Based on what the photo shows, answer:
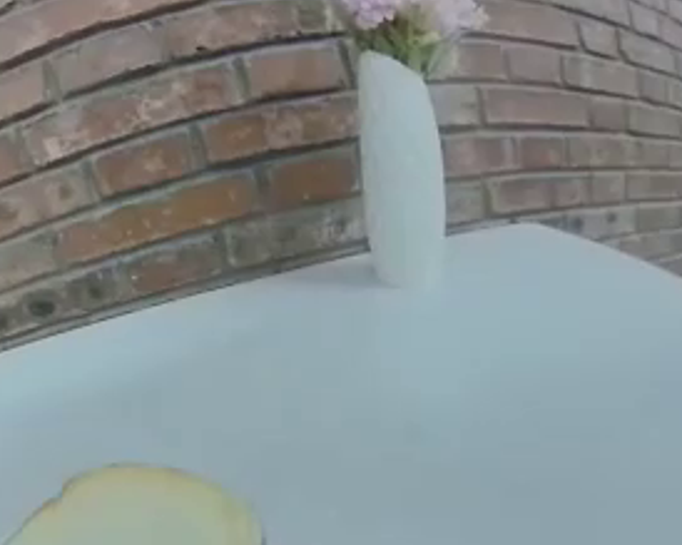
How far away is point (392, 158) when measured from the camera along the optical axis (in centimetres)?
34.5

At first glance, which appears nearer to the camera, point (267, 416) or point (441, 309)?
point (267, 416)

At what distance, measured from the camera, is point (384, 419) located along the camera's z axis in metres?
0.21

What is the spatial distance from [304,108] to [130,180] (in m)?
0.20

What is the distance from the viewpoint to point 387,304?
0.35 meters

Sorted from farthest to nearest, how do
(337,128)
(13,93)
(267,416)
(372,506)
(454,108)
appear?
(454,108)
(337,128)
(13,93)
(267,416)
(372,506)

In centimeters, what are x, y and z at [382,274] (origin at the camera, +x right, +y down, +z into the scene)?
(4.0, 0.2, 39.1)

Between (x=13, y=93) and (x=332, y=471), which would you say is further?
(x=13, y=93)

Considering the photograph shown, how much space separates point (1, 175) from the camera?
29.5cm

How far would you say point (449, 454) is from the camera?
188 millimetres

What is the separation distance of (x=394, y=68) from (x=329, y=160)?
14.7cm

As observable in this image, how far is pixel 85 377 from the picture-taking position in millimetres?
261

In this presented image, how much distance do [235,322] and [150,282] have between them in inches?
5.22

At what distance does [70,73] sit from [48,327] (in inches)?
11.25

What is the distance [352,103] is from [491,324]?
0.28 meters

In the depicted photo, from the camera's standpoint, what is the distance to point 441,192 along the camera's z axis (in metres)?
0.36

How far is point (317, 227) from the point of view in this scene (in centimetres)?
46.4

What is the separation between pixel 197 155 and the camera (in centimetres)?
38.7

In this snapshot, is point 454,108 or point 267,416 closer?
point 267,416

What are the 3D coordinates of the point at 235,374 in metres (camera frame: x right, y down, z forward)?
(-0.073, 0.072, 0.261)

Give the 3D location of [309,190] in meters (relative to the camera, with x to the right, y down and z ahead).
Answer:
(-0.032, -0.093, 0.449)

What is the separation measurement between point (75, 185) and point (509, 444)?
425mm

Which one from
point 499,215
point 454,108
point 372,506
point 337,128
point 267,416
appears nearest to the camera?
point 372,506
